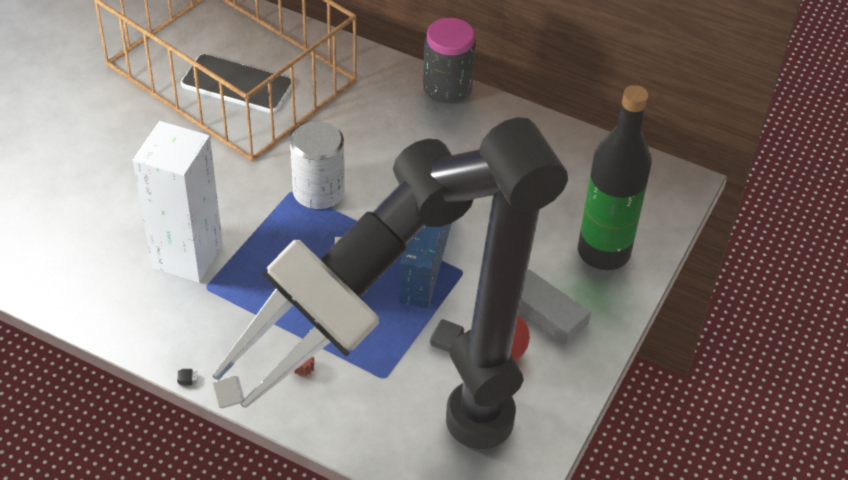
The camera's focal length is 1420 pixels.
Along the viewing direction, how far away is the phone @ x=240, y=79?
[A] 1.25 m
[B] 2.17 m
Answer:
[B]
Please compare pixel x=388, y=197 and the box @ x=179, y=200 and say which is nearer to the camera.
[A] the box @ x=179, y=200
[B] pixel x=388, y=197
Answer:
[B]
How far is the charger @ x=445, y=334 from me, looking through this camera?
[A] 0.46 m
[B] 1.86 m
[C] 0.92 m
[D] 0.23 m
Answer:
[B]
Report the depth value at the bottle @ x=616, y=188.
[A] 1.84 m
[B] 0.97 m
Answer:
[A]
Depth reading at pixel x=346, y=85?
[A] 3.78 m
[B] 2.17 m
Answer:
[B]
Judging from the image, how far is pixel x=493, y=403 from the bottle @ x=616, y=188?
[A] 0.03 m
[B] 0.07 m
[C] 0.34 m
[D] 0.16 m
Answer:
[C]
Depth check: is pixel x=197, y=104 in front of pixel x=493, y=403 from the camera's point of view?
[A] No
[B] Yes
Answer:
[A]
